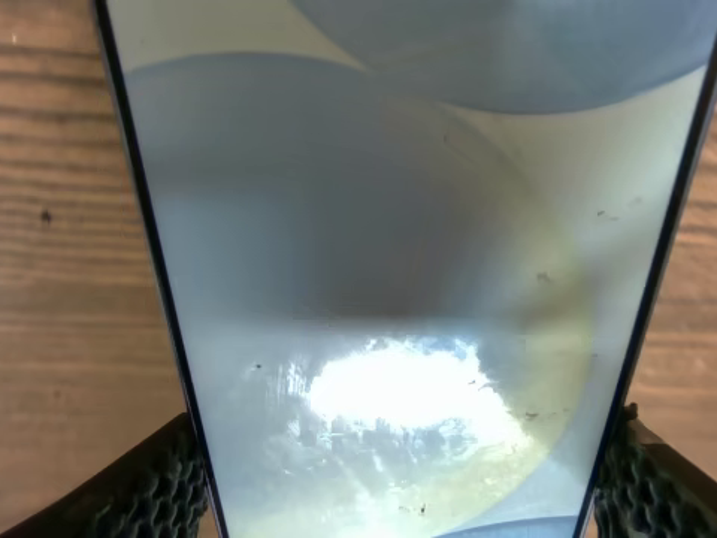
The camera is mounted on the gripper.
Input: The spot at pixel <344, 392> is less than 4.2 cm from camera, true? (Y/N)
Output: N
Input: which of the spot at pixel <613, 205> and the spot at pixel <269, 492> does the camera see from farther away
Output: The spot at pixel <269, 492>
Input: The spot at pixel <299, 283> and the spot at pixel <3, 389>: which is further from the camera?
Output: The spot at pixel <3, 389>
